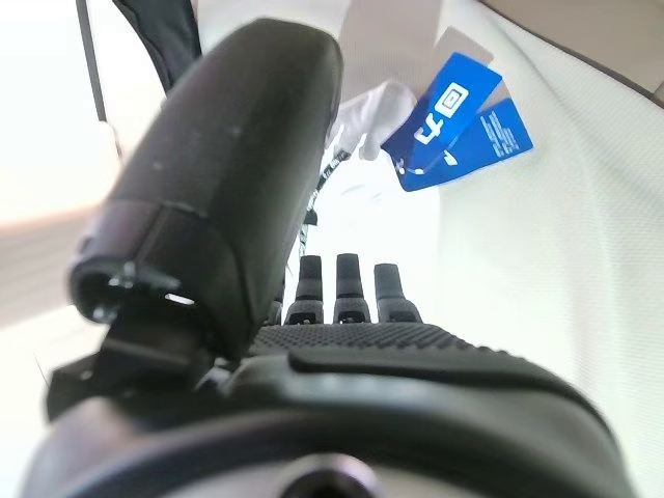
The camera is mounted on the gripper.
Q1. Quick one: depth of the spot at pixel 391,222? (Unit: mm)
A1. 320 mm

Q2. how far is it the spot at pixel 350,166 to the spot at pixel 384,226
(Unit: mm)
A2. 72 mm

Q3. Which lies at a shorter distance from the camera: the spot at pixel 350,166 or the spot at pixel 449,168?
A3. The spot at pixel 449,168

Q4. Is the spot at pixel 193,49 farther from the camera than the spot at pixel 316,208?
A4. Yes

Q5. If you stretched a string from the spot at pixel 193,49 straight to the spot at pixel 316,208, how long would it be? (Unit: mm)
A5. 356 mm

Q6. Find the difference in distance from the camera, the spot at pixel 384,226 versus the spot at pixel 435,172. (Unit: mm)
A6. 47 mm

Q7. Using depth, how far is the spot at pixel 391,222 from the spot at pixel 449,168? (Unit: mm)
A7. 73 mm

